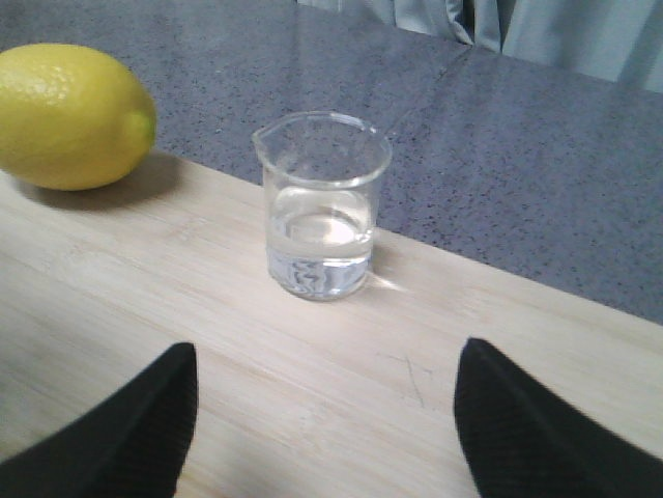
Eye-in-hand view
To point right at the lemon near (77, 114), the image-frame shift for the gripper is up.
